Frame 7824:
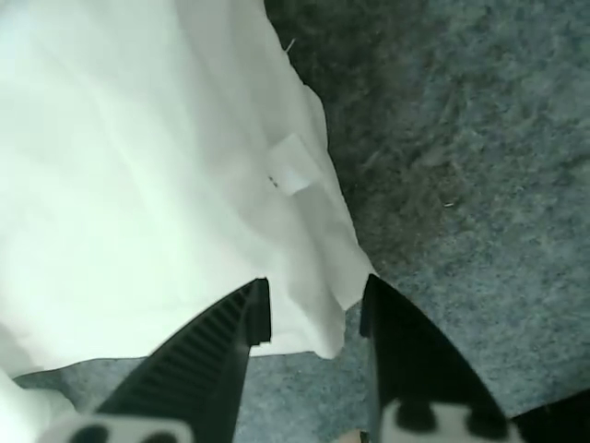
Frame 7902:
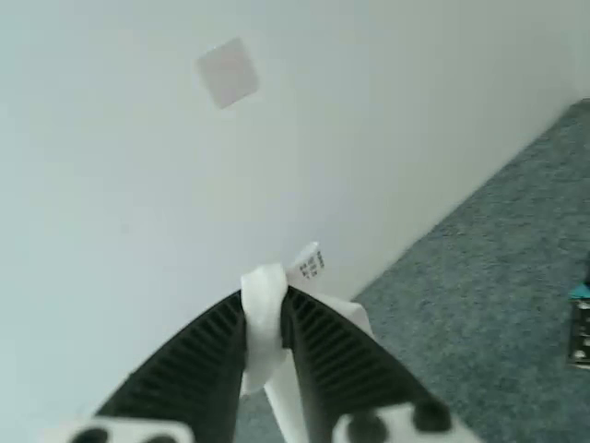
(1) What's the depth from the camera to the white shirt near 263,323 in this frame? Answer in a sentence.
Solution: The depth is 12.4 cm.
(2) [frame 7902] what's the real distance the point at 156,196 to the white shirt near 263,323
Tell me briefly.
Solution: Around 38.6 cm.
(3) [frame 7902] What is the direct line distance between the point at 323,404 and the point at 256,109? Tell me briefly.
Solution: Looks like 45.0 cm.
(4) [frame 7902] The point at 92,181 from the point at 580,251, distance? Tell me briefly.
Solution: Best guess: 56.9 cm.
